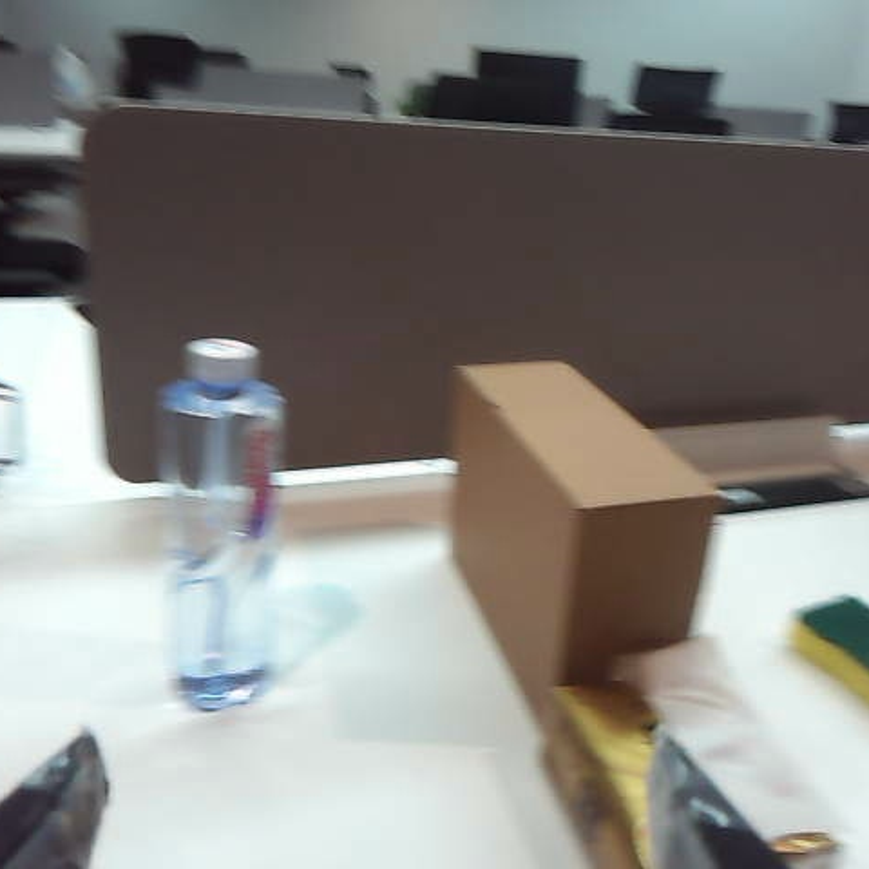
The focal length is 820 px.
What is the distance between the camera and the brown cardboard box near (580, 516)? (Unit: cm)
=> 44.4 cm.
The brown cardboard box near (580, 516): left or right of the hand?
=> Right.
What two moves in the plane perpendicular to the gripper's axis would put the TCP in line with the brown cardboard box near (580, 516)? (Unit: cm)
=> Right 7.5 cm / down 17.4 cm.
